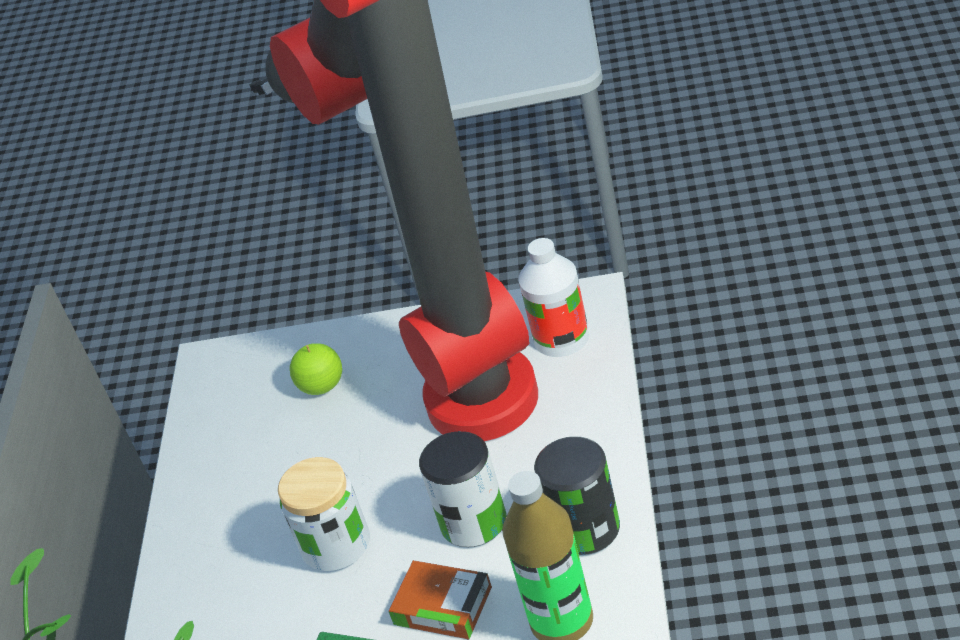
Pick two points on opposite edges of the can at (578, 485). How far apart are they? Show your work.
Physical span: about 12.6 cm
Edges: (560, 438), (602, 549)
Apparent span = sqrt((602 - 560)^2 + (549 - 438)^2) = 119 px
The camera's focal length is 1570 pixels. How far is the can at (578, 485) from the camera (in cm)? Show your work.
Depth = focal length * physical span / apparent span = 1570 * 12.6 / 119 = 166.2 cm
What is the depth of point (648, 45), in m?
3.578
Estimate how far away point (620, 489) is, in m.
1.698
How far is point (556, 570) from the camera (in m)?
1.489
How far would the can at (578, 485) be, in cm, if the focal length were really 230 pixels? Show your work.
Depth = focal length * physical span / apparent span = 230 * 12.6 / 119 = 24.4 cm
